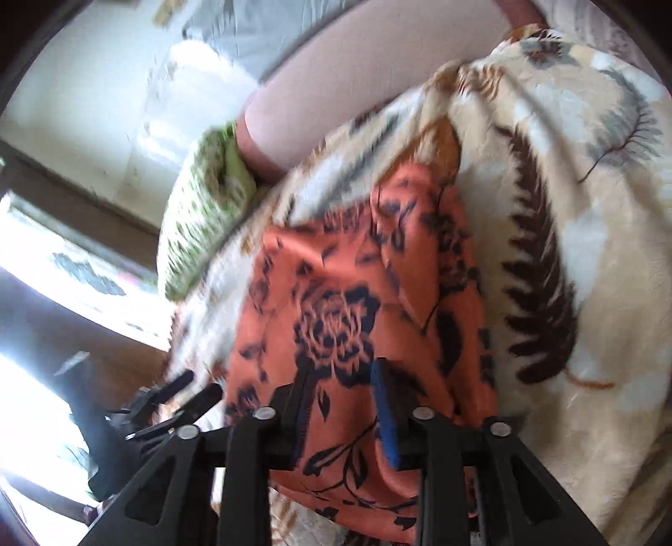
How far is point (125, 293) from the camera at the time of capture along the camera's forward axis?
918 mm

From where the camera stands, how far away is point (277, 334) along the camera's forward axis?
0.664ft

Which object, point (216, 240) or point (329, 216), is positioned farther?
point (216, 240)

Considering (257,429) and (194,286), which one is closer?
(257,429)

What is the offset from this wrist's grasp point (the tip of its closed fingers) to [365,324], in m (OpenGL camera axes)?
(0.013, 0.019, -0.018)

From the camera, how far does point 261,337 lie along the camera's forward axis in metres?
0.215

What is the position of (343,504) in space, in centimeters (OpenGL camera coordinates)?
(0.2, -12.2, -11.3)

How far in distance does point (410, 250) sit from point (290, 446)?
125 millimetres

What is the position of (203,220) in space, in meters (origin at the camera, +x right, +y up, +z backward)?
(-0.343, 0.184, -0.559)

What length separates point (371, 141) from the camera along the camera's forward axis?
0.335 metres

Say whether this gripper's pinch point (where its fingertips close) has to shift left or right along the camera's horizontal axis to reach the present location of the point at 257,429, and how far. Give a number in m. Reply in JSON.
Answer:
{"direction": "left", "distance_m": 0.026}

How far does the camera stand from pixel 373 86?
1.215 feet

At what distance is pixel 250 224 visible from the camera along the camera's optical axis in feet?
1.817

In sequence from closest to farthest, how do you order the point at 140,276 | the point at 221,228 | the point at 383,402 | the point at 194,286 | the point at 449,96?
the point at 383,402 → the point at 449,96 → the point at 221,228 → the point at 194,286 → the point at 140,276

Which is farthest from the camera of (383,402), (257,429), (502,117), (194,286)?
(194,286)

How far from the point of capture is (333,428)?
12.6cm

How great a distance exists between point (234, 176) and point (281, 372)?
561 millimetres

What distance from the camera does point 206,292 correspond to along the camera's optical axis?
610 millimetres

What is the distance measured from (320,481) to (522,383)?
4.90 inches

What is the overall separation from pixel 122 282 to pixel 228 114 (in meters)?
0.904

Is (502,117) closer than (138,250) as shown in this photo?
Yes

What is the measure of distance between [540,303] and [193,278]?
82.7 centimetres

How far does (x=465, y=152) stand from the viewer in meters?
0.206

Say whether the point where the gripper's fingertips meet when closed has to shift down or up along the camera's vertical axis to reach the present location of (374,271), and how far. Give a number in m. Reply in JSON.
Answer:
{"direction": "up", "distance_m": 0.051}

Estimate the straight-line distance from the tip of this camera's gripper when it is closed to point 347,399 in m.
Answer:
0.021

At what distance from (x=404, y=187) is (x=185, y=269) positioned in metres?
0.697

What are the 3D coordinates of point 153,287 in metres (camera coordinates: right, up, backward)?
(-0.935, 0.035, -1.042)
